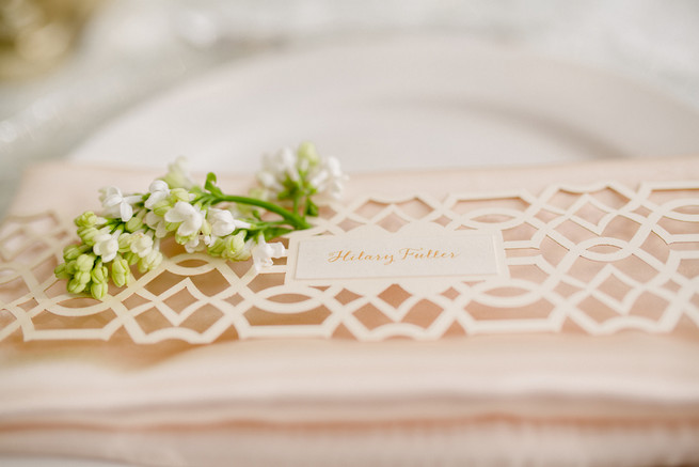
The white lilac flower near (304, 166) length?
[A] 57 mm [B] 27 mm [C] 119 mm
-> [B] 27 mm
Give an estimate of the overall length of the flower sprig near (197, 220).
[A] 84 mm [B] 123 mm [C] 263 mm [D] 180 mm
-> [A] 84 mm
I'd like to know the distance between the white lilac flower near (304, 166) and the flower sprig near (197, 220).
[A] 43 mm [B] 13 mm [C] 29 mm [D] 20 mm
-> [A] 43 mm
